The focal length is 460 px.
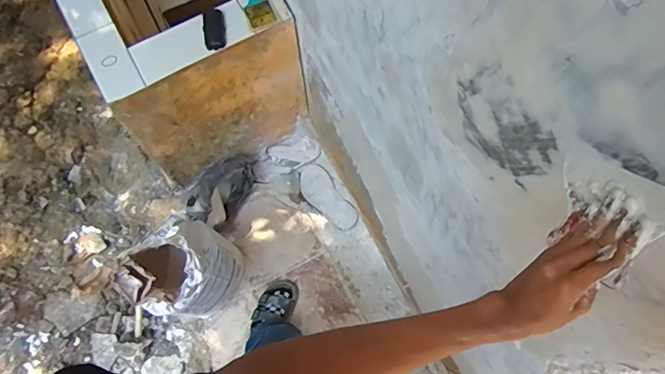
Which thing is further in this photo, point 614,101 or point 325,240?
point 325,240

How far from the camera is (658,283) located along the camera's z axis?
41.8cm

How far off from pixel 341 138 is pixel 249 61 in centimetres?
33.3

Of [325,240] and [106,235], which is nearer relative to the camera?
[325,240]

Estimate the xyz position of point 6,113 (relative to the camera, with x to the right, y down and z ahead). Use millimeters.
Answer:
(-1339, -302, 1966)

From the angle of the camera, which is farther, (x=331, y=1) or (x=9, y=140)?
(x=9, y=140)

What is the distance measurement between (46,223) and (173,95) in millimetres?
988

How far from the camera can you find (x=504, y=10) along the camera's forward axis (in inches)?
18.04

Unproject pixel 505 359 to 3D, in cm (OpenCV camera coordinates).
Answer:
(34.8, 34.7, 89.8)

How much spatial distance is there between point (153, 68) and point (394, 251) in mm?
844

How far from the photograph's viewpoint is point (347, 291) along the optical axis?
1.564 m

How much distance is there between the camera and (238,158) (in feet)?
5.486

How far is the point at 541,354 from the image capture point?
2.440 ft

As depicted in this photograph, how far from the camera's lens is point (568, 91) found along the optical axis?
42.2cm

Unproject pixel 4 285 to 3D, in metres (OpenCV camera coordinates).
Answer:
(-1.261, 0.380, 1.817)

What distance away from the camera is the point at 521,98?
19.40 inches

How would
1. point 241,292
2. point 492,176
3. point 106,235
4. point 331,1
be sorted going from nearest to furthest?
point 492,176
point 331,1
point 241,292
point 106,235

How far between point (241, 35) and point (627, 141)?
1003 millimetres

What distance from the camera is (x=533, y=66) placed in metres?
0.451

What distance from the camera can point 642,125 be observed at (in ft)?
1.194

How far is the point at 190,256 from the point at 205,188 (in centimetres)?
47.3

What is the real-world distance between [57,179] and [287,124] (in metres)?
0.951

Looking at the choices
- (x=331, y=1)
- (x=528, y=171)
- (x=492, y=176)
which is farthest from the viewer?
(x=331, y=1)
